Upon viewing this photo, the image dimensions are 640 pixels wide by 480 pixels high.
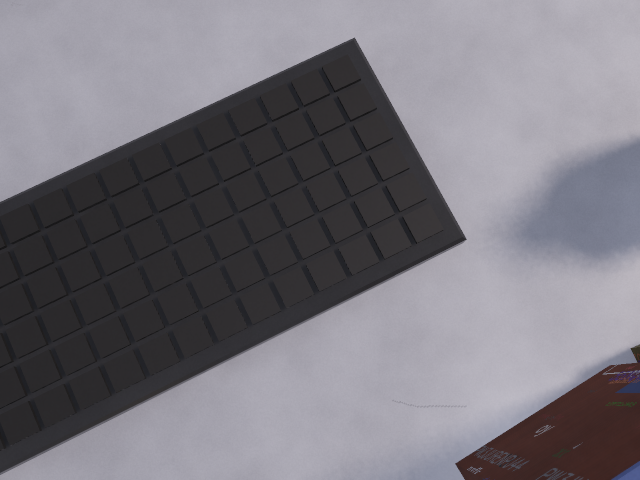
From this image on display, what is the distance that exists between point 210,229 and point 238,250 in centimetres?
2.0

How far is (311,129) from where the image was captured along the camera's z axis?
0.395 m

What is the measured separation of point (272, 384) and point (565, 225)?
0.181 meters

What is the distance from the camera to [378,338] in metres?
0.386

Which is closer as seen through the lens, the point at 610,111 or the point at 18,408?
the point at 18,408

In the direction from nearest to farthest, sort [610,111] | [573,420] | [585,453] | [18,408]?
[585,453] → [573,420] → [18,408] → [610,111]

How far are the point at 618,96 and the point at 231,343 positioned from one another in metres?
0.258

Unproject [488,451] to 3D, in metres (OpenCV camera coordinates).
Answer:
(0.082, 0.103, 0.353)

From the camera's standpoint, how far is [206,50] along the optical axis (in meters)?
0.420

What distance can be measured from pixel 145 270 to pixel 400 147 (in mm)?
150

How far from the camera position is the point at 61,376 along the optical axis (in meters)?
0.367

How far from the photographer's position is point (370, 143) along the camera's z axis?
39.0 cm

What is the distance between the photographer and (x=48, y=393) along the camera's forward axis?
0.363 meters

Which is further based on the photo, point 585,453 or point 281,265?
point 281,265

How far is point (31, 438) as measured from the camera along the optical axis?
0.362 meters

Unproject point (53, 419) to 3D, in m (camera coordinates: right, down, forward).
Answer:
(-0.132, 0.089, 0.361)

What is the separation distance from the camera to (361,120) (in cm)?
39.6
